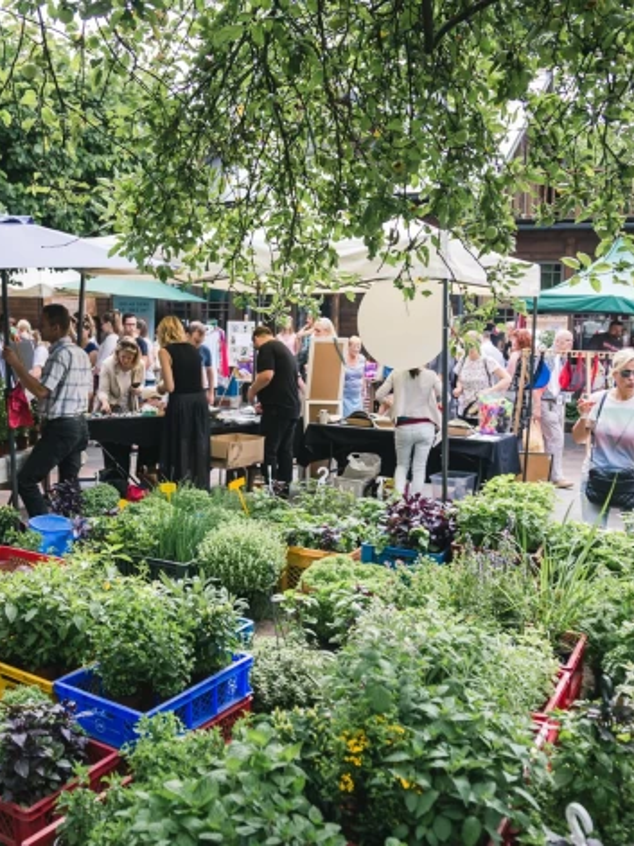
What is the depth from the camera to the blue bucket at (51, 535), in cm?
573.0
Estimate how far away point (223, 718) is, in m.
3.518
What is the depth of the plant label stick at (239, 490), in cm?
666.8
